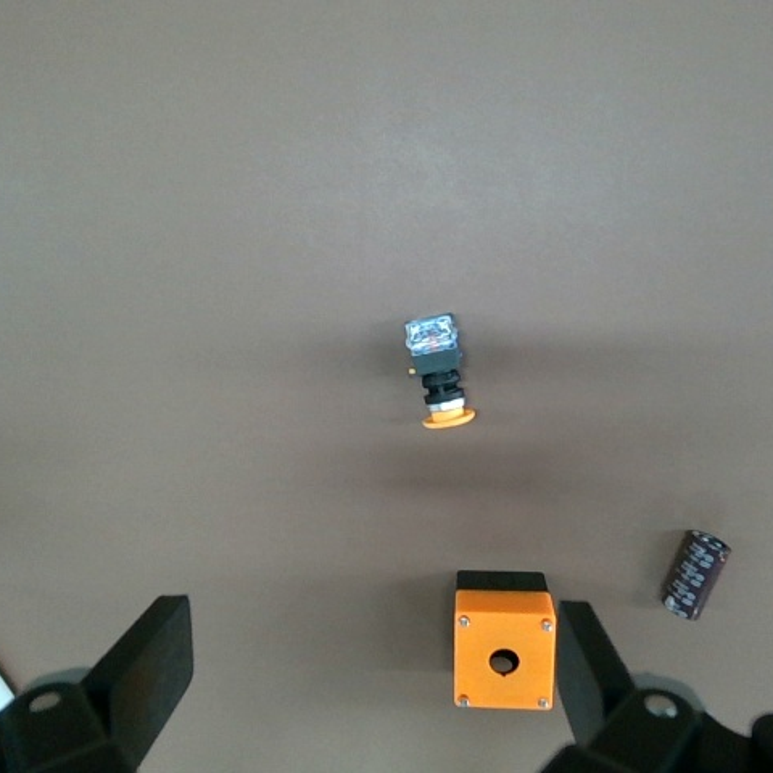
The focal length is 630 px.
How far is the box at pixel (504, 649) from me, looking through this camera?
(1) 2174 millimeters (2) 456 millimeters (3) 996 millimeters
(2)
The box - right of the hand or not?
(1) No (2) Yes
(2)
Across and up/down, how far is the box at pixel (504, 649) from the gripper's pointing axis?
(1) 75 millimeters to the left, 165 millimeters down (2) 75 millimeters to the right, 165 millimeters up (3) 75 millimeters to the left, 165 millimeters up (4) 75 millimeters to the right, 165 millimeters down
(4)
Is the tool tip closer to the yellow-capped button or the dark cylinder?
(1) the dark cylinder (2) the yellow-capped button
(2)
